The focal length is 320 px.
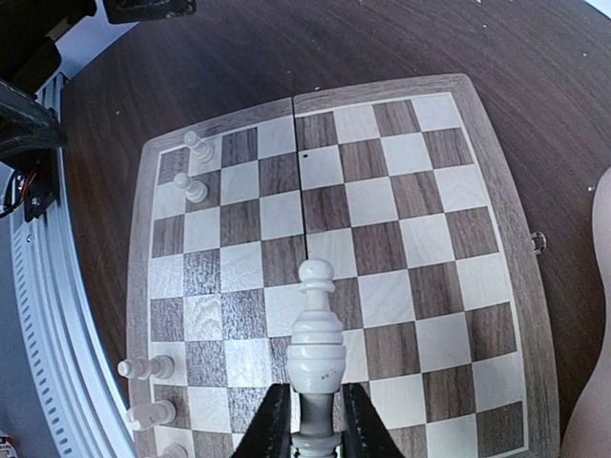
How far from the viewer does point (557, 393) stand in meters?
0.137

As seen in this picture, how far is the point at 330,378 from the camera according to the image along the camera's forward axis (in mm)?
83

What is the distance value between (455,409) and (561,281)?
0.118m

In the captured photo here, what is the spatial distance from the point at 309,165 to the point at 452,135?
103 mm

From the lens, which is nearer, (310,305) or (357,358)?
(310,305)

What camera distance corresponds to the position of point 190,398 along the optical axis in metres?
0.181

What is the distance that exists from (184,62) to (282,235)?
0.883ft

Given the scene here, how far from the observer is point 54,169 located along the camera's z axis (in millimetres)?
320

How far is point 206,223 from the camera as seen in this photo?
8.65 inches

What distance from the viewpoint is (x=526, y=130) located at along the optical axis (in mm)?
219

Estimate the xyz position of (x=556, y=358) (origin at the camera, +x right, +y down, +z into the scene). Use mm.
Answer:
(166, 89, 163)

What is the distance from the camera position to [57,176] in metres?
0.318

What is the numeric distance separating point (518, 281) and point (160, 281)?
0.777 feet

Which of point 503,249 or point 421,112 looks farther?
point 421,112

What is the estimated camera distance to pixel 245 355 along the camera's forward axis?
0.184 m

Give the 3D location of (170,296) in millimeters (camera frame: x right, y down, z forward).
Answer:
(-97, 48, 208)

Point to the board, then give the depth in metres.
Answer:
(382, 191), 0.201 metres

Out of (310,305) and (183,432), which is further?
(183,432)
